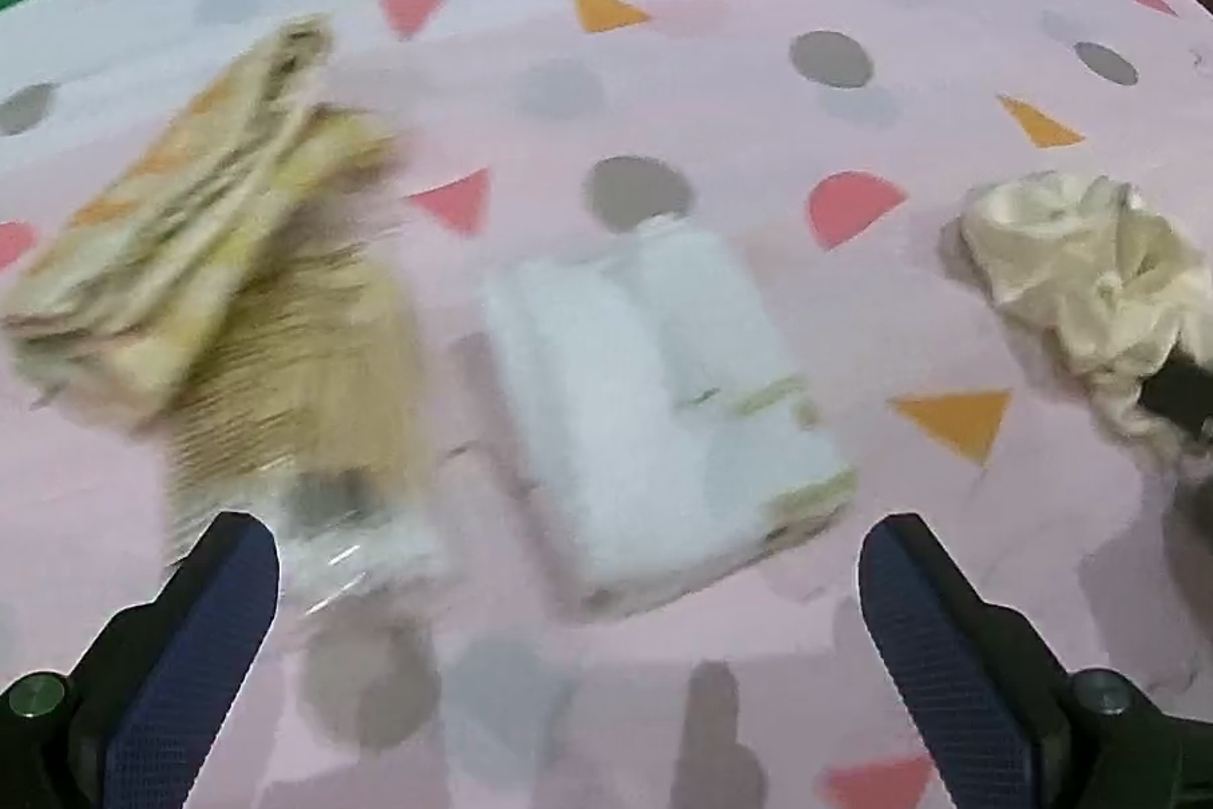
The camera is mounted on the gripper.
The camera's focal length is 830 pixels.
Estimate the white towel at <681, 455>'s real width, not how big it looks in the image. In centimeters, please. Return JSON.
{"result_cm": 6.6}

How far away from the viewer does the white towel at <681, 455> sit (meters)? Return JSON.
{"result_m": 0.178}

